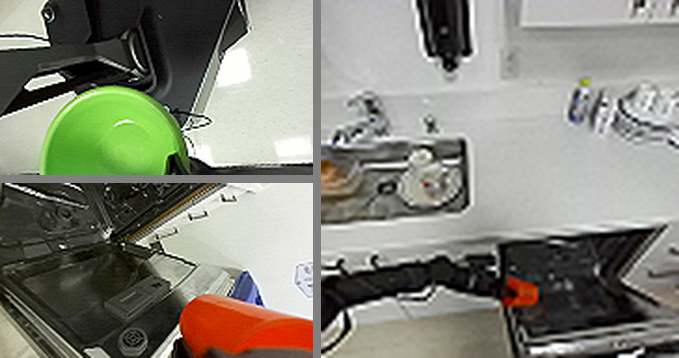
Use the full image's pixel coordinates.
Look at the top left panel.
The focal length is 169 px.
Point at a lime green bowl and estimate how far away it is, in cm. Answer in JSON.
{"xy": [112, 134], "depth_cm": 18.7}
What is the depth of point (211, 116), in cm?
76.3
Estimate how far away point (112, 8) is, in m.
0.541
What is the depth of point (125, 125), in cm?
18.6
